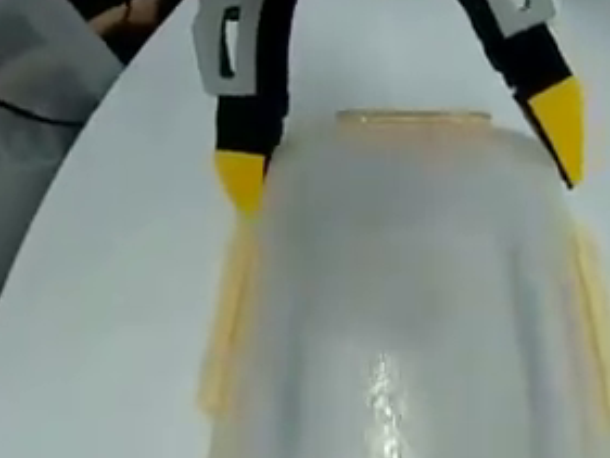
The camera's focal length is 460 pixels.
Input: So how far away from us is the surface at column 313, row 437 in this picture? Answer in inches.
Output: 4.1 in
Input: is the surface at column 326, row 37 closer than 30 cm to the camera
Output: no
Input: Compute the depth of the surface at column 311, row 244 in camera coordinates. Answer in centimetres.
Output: 14.4 cm
